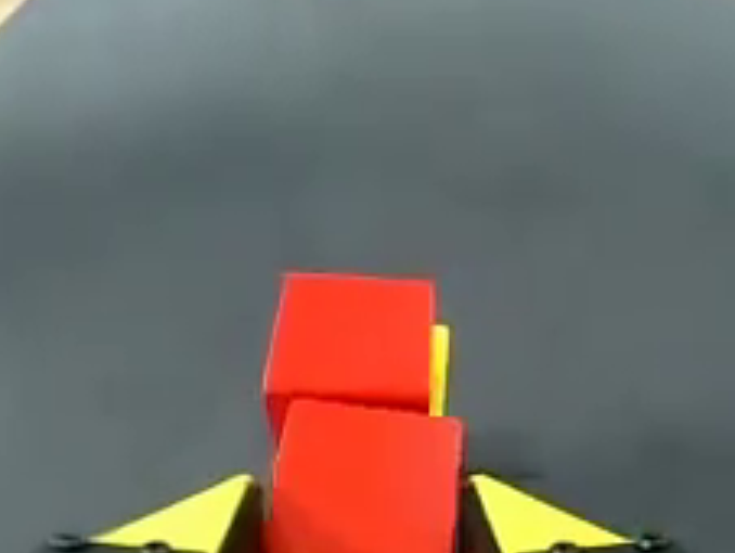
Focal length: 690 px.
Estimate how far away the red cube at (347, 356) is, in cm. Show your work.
True size: about 2.9 cm
Edges: (271, 356), (430, 356)
Apparent size = 430 - 271 = 159 px
Depth = focal length * true size / apparent size = 690 * 2.9 / 159 = 12.6 cm
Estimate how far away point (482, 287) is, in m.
0.297
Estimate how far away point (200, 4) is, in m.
0.496
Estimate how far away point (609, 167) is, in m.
0.362
